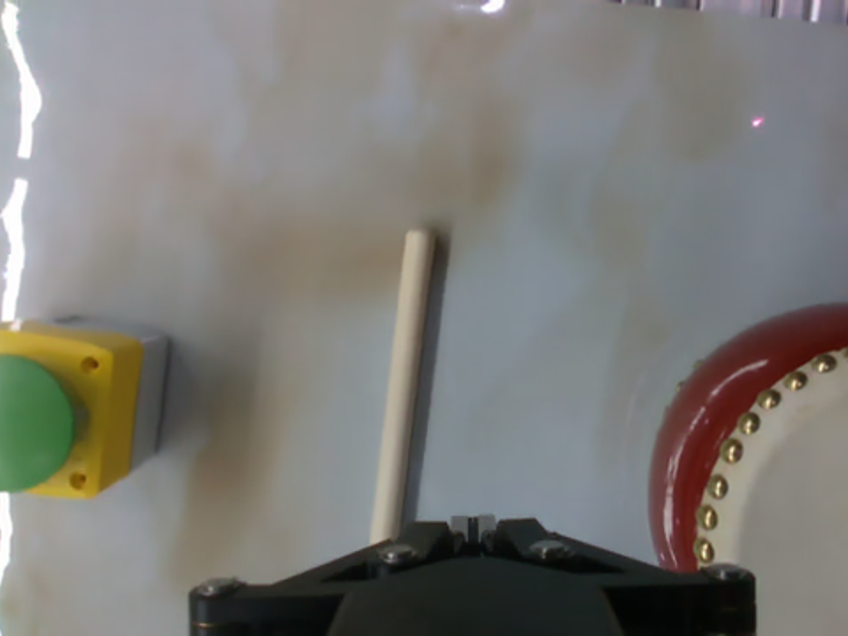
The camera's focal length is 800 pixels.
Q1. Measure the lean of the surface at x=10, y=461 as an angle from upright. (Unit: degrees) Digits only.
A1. 80

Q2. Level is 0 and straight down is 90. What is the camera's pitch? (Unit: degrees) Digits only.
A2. 83

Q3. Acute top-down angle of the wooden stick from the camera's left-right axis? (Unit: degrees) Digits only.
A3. 83

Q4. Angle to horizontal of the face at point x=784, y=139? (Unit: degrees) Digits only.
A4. 0

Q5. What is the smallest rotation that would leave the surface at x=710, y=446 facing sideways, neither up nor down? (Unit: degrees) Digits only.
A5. 2

